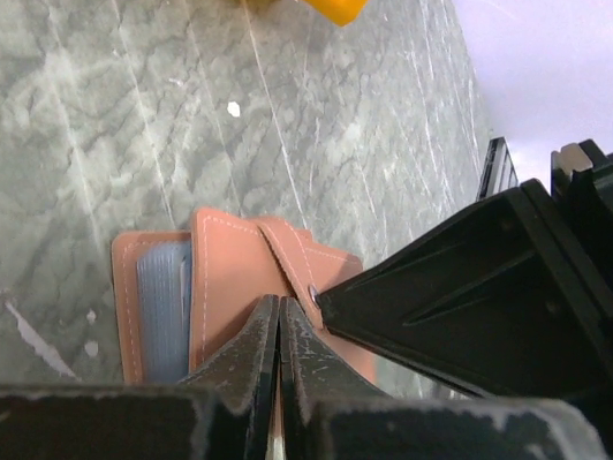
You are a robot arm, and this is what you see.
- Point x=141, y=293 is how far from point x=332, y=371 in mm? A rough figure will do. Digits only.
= 73
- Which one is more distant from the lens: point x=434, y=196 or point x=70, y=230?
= point x=434, y=196
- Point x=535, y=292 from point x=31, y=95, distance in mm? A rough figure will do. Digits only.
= 155
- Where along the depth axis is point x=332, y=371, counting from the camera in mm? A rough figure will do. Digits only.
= 83
